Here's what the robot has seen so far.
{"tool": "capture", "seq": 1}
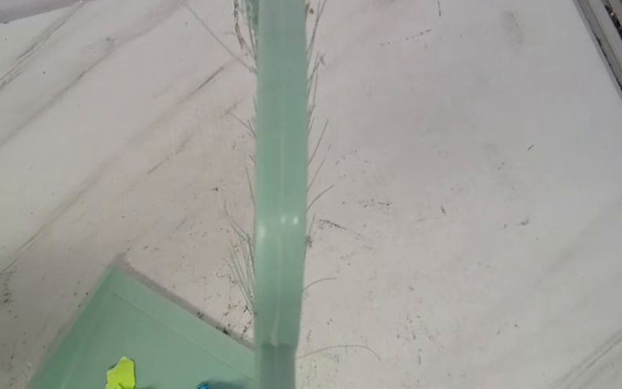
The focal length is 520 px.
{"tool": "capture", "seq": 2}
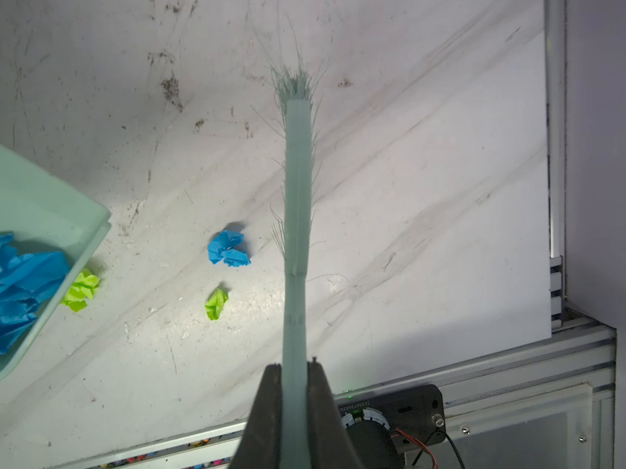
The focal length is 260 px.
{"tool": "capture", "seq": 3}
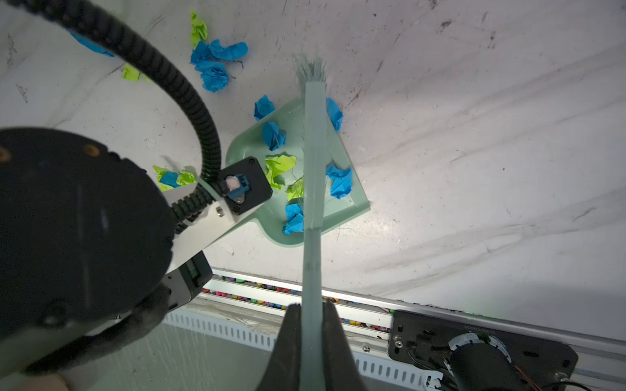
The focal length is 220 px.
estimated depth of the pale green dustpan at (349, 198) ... 0.269 m.
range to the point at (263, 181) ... 0.155 m.
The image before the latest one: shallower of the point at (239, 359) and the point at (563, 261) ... The point at (239, 359).
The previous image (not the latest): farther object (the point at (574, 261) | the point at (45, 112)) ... The point at (574, 261).
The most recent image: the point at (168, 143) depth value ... 0.308 m.
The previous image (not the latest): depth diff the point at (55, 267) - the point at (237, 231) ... -0.123 m.
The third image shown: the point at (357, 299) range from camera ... 0.303 m.
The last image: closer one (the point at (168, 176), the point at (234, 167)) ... The point at (234, 167).
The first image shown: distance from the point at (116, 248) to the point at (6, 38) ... 0.242 m.
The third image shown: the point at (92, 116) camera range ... 0.327 m.
